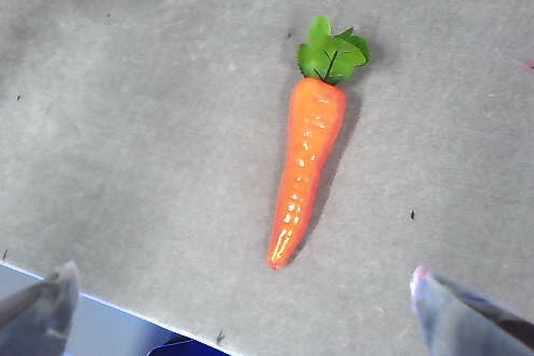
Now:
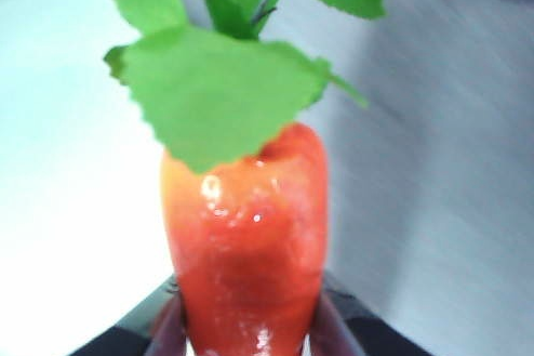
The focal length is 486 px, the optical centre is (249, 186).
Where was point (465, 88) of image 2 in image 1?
[357, 25]
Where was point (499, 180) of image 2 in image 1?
[375, 67]
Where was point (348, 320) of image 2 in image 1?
on the gripper
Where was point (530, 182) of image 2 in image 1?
[390, 66]
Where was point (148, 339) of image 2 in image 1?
on the gripper
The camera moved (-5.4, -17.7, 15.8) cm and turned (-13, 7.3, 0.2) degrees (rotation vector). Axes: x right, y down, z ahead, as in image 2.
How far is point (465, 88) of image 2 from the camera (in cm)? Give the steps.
In image 1: (357, 25)
Lens distortion: small
Without the rotation = (357, 25) rotated by (13, -7.3, -0.2) degrees = (301, -105)
Shift in y = -105 - 88 = -193 px
Pixels from centre = -105 - 186 = -291 px
Depth = (focal length * move down - pixels from centre * move ahead) / shift = (486 * (-17.7) - (-291) * 15.8) / (-193) = (-8602.2 - (-4597.8)) / (-193) = -4004.4 / (-193) = 20.7 cm
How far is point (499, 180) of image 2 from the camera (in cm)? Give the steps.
In image 1: (375, 67)
Lens distortion: small
Without the rotation = (375, 67) rotated by (13, -7.3, -0.2) degrees = (318, -55)
Shift in y = -55 - 180 = -235 px
Pixels from centre = -55 - 186 = -241 px
Depth = (focal length * move down - pixels from centre * move ahead) / shift = (486 * (-17.7) - (-241) * 15.8) / (-235) = (-8602.2 - (-3807.8)) / (-235) = -4794.4 / (-235) = 20.4 cm
